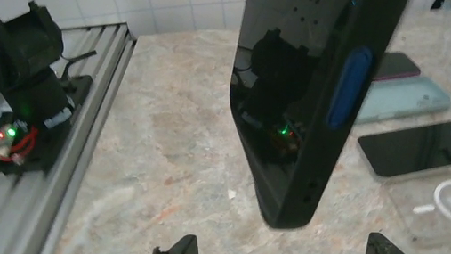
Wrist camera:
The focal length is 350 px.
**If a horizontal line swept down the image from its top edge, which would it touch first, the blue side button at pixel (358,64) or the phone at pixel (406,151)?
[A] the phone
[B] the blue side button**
[B]

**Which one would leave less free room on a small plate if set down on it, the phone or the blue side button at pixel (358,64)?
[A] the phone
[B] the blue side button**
[A]

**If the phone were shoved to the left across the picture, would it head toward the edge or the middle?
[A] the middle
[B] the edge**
[A]

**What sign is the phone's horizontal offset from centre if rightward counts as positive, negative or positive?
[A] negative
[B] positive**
[B]

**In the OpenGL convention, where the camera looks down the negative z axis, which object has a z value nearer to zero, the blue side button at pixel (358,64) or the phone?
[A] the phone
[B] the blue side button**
[B]

